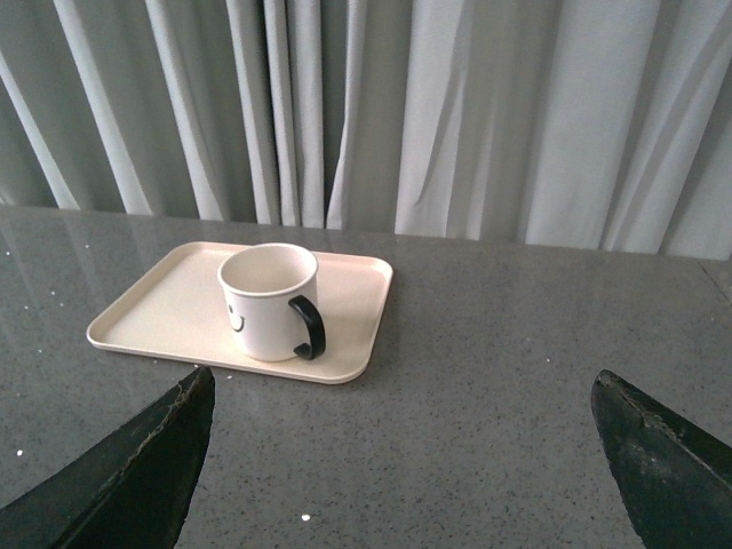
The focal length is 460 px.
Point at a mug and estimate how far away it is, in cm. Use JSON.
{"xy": [269, 300], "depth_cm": 40.1}
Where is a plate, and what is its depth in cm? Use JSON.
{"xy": [173, 310], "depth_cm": 51.8}
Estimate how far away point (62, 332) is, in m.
0.487
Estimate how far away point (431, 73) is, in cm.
53.1
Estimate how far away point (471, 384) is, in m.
0.423
